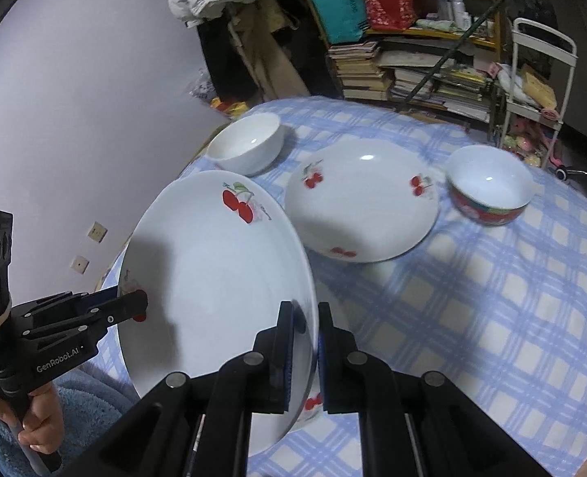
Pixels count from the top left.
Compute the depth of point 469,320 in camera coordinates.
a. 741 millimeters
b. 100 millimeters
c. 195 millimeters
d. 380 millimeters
c
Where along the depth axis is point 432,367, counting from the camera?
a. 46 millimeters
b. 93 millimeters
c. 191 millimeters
c
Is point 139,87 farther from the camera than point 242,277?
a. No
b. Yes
b
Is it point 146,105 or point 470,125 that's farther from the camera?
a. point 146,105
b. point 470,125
a
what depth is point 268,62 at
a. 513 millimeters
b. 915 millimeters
b
